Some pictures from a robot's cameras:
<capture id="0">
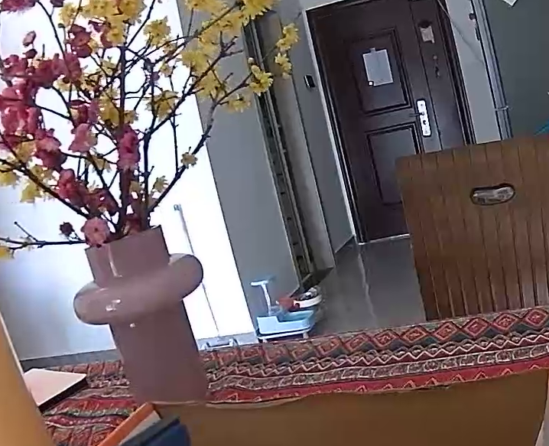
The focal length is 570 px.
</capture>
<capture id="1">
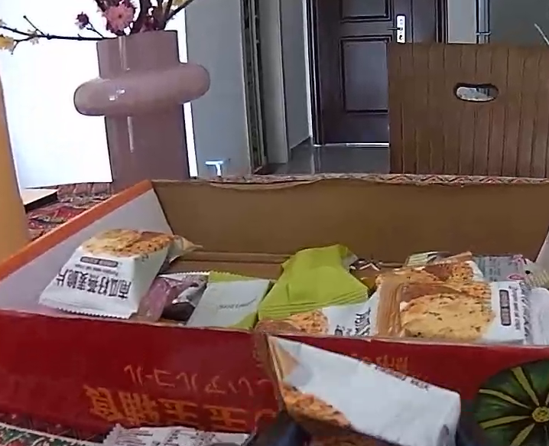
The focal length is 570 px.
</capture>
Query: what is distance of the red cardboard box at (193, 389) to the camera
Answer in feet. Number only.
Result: 0.7
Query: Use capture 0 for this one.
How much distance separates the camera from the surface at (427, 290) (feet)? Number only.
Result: 3.9
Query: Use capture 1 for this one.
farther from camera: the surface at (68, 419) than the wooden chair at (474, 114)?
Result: No
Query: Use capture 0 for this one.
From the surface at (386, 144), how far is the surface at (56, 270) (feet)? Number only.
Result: 9.3
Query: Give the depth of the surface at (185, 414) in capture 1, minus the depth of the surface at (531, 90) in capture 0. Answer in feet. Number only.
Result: -8.2
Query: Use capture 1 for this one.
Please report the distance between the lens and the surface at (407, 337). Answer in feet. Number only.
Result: 0.6
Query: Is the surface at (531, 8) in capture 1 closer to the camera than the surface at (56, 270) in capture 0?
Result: Yes
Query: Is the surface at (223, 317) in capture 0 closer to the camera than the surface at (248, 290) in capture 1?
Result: No
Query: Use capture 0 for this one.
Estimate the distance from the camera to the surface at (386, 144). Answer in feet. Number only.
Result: 15.6
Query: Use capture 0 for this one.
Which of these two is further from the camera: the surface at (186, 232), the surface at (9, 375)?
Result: surface at (186, 232)
